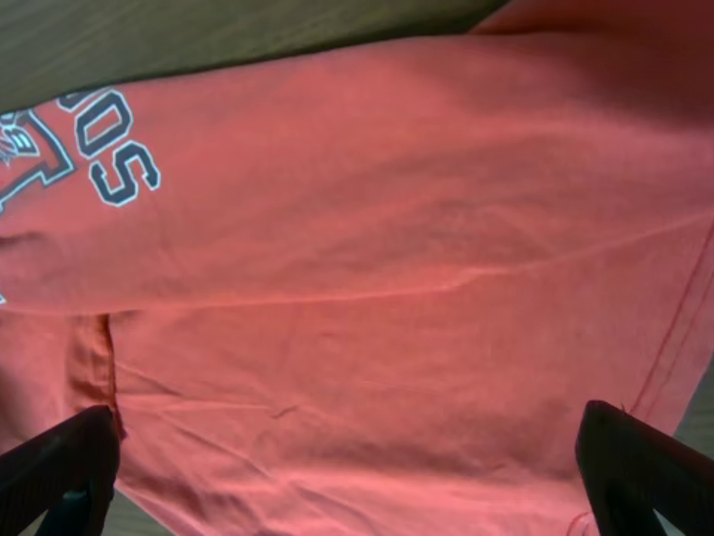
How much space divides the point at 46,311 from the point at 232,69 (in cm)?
23.2

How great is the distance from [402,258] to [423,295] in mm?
21

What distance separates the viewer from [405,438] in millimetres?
261

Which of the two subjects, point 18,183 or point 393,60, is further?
point 18,183

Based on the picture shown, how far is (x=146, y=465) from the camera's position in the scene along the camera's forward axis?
0.334 m

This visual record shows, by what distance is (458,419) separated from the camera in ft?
0.816

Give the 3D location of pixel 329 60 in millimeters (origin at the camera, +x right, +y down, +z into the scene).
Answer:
(-14, -105, 244)

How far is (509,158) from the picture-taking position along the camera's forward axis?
221mm

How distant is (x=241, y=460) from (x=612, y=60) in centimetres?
29.2

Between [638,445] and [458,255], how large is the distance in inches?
6.38

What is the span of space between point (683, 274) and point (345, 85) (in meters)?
0.175

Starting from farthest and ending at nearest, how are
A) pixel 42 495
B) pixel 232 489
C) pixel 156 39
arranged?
pixel 232 489, pixel 156 39, pixel 42 495

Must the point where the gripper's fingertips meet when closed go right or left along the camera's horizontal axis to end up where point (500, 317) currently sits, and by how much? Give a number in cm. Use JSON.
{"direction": "right", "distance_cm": 7.2}

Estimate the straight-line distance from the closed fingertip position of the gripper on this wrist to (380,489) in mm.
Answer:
198

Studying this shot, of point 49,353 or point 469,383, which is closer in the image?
point 469,383

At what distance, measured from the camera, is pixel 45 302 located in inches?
13.72

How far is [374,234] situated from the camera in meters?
0.250

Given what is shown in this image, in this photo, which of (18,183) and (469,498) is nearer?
(469,498)

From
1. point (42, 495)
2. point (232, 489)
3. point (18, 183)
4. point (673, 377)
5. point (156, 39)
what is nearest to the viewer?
point (42, 495)

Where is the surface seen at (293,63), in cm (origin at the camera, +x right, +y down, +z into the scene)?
(-3.3, -10.7, 25.1)

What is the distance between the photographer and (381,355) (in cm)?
25.8

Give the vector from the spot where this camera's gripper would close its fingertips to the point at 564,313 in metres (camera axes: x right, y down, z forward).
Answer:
(0.098, -0.014, 0.128)

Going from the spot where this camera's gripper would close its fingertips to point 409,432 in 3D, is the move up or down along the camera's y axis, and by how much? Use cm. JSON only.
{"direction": "down", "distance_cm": 5.3}

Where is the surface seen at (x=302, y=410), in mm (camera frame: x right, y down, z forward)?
(-32, 83, 281)

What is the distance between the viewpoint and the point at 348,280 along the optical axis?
0.258 meters

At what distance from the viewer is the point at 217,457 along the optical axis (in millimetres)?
309

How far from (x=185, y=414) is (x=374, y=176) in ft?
0.655
